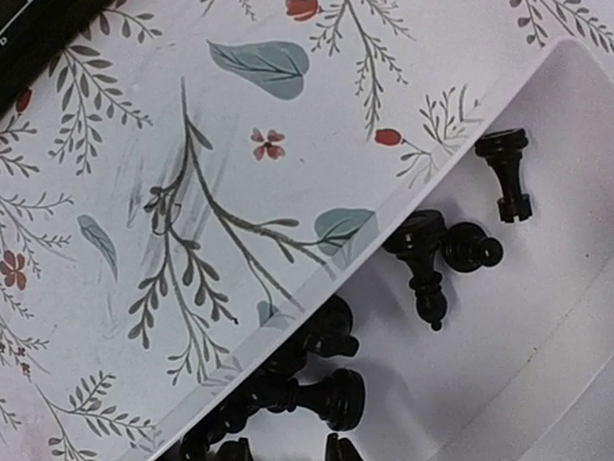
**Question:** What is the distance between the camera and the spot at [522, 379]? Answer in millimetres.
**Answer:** It's roughly 127mm from the lens.

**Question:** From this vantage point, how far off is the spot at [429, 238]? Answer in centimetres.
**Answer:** About 11.3cm.

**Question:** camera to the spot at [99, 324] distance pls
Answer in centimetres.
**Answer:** The spot at [99, 324] sits about 12.7cm away.

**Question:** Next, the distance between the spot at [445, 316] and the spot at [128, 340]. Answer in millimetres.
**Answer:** Close to 105mm.

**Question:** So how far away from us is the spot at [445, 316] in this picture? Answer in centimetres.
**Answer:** Maybe 12.9cm.

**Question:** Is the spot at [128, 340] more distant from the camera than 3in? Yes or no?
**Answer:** yes

